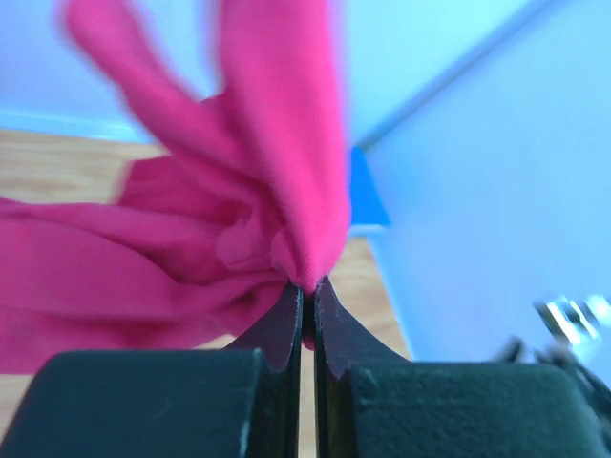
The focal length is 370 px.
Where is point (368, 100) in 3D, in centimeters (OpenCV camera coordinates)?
(13.0, -30.5, 86.3)

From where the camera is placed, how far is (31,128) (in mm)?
571

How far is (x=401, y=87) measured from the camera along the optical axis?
859mm

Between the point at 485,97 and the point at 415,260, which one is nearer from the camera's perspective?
the point at 485,97

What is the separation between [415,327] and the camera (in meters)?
0.957

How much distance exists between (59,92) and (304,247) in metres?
0.609

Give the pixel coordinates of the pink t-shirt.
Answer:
[257,200]

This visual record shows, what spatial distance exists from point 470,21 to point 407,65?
139 millimetres

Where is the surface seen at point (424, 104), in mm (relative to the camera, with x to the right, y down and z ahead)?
(275, -312, 908)

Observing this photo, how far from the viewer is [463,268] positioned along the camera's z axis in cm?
86.0

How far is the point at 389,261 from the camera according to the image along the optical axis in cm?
100.5

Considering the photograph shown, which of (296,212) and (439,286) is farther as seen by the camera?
(439,286)

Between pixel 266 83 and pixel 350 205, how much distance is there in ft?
2.440

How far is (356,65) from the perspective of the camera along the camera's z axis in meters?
0.732

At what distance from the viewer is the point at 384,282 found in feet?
3.105

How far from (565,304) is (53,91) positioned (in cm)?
74.4

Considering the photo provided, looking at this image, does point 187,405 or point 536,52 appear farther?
point 536,52

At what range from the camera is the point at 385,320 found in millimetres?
893
